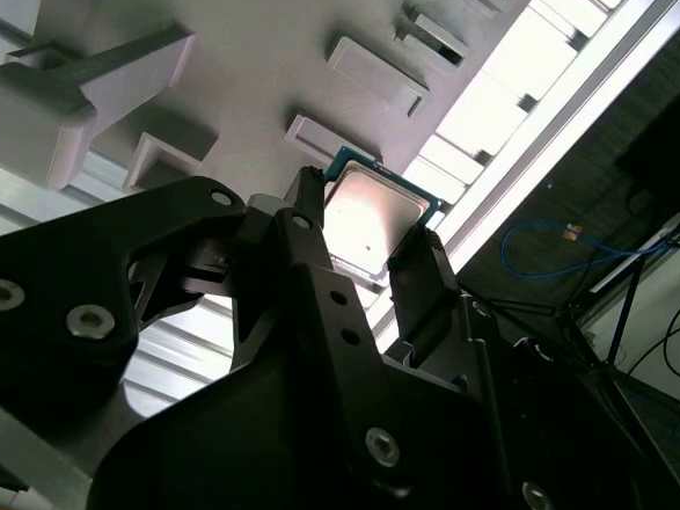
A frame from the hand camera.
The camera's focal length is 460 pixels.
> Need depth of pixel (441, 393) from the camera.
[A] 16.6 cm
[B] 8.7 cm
B
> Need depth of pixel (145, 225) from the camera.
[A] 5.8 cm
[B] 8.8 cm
B
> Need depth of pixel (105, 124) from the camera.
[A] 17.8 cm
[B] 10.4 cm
A
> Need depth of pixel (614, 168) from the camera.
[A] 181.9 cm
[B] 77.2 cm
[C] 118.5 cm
C
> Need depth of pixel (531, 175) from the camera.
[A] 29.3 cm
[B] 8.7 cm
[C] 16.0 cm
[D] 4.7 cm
A
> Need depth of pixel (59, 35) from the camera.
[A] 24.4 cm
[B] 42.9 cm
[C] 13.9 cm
A
